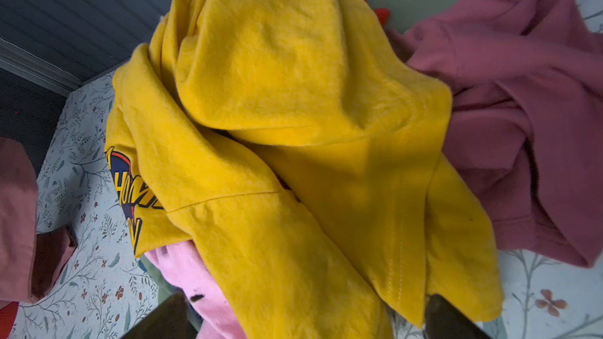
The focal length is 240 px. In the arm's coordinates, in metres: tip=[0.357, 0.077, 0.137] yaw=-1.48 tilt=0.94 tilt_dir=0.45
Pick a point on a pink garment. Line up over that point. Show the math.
Pink garment: pixel (553, 145)
Spot straight below the gripper: (343, 296)
Error right in the picture ≈ 0.120 m
Error up in the picture ≈ 0.071 m
Picture right, in the arm's axes = (cos(yaw), sin(yaw)) = (cos(-1.48), sin(-1.48)) = (0.091, -0.996)
Picture up, in the arm's axes = (-sin(yaw), cos(yaw)) = (0.996, 0.091)
Move = error right · picture right + error up · picture up = 0.120 · (0.091, -0.996) + 0.071 · (0.996, 0.091) = (0.082, -0.113) m
New position = tip + move = (0.357, 0.077) + (0.082, -0.113) = (0.439, -0.036) m
Distance to move = √(0.082² + (-0.113)²) = 0.140 m
Lined up to begin with (within 0.02 m)? 0.140 ≥ 0.02, so no
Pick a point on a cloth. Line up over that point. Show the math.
Cloth: pixel (267, 61)
Spot straight below the gripper: (343, 296)
Error right in the picture ≈ -0.020 m
Error up in the picture ≈ 0.120 m
Picture right, in the arm's axes = (cos(yaw), sin(yaw)) = (cos(-1.48), sin(-1.48)) = (0.091, -0.996)
Picture up, in the arm's axes = (-sin(yaw), cos(yaw)) = (0.996, 0.091)
Move = error right · picture right + error up · picture up = -0.020 · (0.091, -0.996) + 0.120 · (0.996, 0.091) = (0.118, 0.031) m
New position = tip + move = (0.357, 0.077) + (0.118, 0.031) = (0.475, 0.108) m
Distance to move = √(0.118² + 0.031²) = 0.122 m
Lined up to begin with (within 0.02 m)? 0.122 ≥ 0.02, so no
